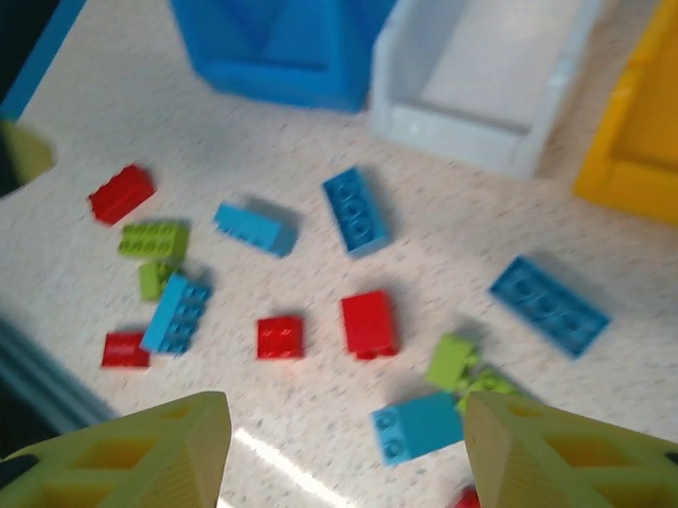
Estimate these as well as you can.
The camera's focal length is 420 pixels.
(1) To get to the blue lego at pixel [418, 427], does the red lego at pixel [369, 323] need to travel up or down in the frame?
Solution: down
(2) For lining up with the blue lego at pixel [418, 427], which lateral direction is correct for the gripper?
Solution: right
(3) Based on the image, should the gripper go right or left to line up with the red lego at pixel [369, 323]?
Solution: right
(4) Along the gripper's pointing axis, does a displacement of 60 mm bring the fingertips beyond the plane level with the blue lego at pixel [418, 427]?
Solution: no
